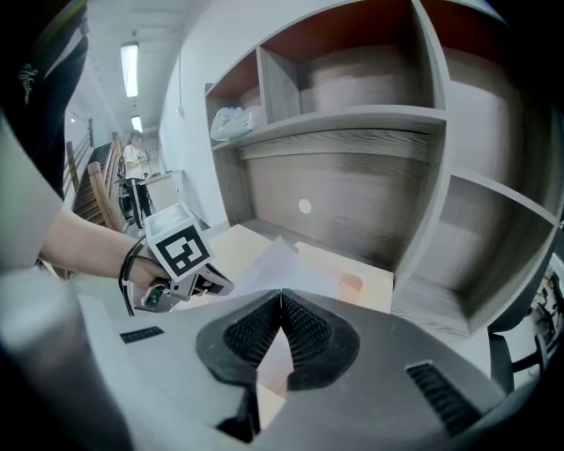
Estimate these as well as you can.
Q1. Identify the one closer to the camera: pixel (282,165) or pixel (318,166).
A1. pixel (318,166)

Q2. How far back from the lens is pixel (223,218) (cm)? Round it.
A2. 98

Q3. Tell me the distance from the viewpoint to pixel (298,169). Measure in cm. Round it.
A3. 39

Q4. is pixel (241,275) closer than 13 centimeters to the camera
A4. no

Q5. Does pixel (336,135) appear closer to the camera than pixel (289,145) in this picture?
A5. yes

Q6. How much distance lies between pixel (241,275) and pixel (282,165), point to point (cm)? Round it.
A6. 36

